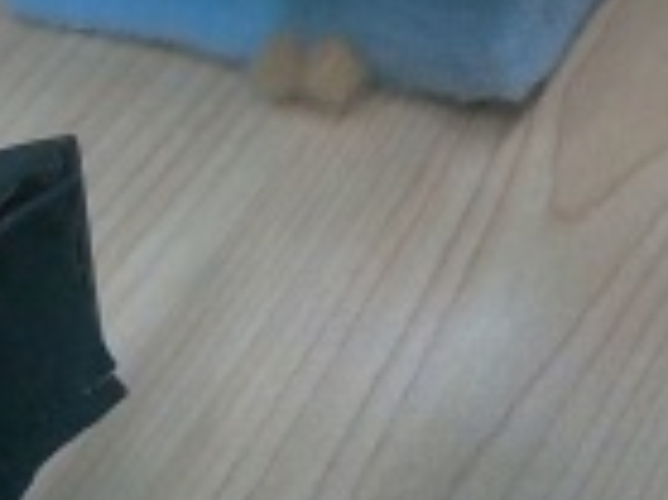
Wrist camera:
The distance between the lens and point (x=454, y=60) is 0.148 m.
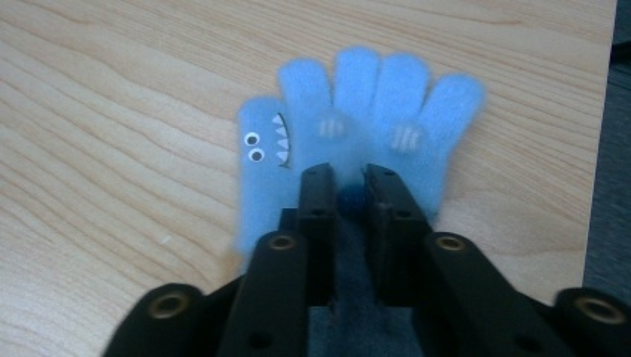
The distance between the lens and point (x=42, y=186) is 0.116 m.
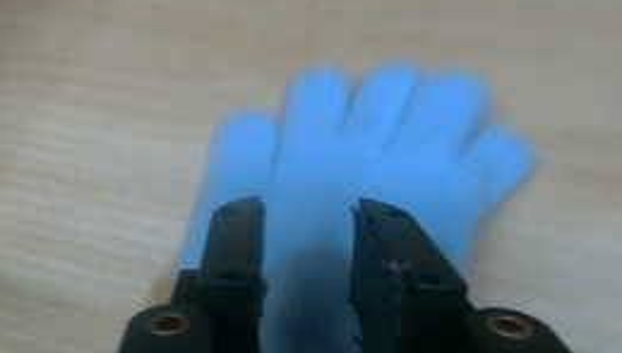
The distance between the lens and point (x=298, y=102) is 0.165 m.
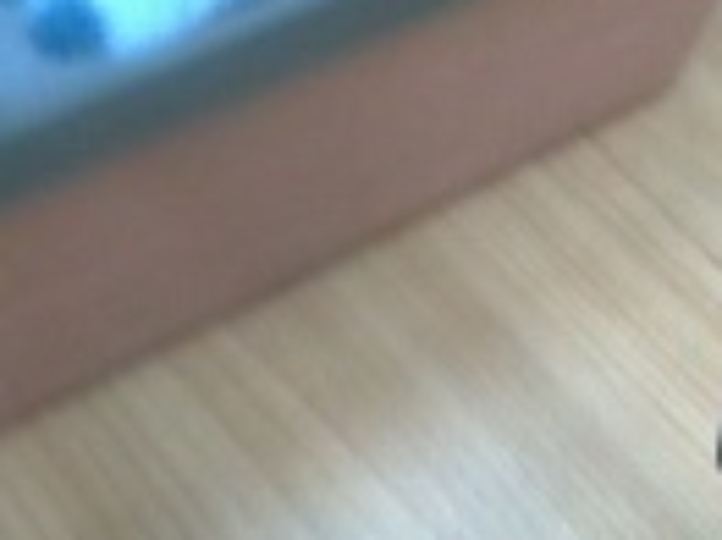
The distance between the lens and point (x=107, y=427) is 0.229 m.
